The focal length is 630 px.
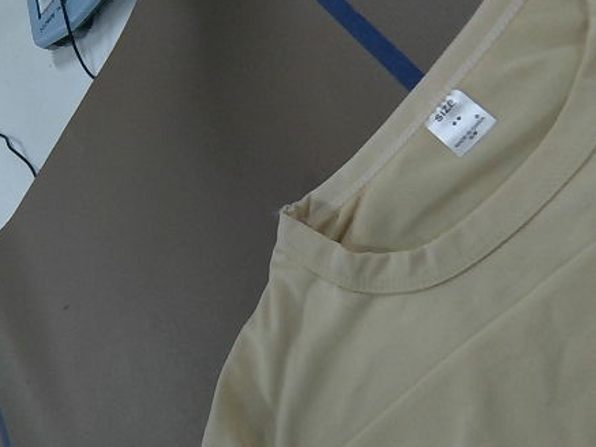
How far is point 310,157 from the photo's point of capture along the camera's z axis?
322mm

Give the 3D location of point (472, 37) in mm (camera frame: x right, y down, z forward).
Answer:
(75, -80, 274)

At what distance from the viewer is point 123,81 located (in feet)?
1.43

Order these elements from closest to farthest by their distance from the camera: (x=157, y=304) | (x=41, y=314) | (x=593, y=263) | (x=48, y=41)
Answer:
(x=593, y=263) → (x=157, y=304) → (x=41, y=314) → (x=48, y=41)

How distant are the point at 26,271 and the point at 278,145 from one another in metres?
0.26

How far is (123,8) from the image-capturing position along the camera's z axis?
629 mm

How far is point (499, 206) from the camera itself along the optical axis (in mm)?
256

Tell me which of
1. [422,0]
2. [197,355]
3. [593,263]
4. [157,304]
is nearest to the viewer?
[593,263]

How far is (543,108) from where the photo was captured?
0.825 ft

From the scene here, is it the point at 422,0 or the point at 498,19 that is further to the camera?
the point at 422,0

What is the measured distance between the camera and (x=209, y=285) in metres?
0.36

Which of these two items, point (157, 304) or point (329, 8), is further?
point (157, 304)

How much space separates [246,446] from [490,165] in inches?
7.10

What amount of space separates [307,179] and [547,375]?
0.476 feet

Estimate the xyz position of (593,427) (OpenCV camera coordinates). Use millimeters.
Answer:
(102, 71, 224)

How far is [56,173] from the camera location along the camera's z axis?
18.70 inches

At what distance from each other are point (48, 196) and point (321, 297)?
27.3 centimetres

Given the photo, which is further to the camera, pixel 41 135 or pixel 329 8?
pixel 41 135

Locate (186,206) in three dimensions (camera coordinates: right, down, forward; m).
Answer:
(-0.067, -0.010, 0.377)

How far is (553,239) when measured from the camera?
24.2cm

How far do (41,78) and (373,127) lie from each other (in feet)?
1.82

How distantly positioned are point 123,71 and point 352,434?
29.1 centimetres

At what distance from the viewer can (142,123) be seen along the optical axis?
414mm
